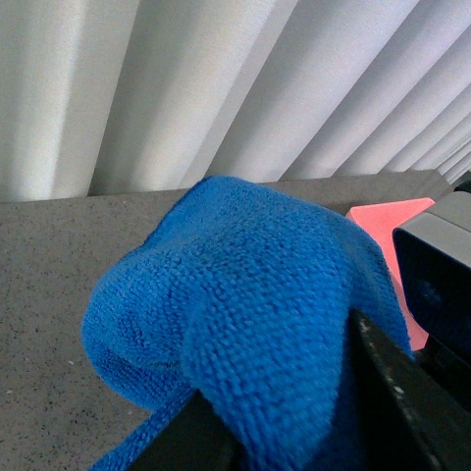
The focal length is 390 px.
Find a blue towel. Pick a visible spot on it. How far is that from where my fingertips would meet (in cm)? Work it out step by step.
Where the fingertips would meet: at (300, 324), depth ≈ 10.2 cm
Blue towel: at (233, 299), depth ≈ 7.5 cm
Forward = object depth - fingertip depth = 7.5 - 10.2 = -2.7 cm
Right of the fingertips ≈ -1.5 cm
Down from the fingertips ≈ -1.0 cm
Total distance = sqrt(forward^2 + right^2 + down^2) = sqrt((-2.7)^2 + (-1.5)^2 + (-1.0)^2) = 3.2 cm
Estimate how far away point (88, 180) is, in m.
0.470
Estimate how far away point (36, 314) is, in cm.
36.6
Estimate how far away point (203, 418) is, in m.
0.063
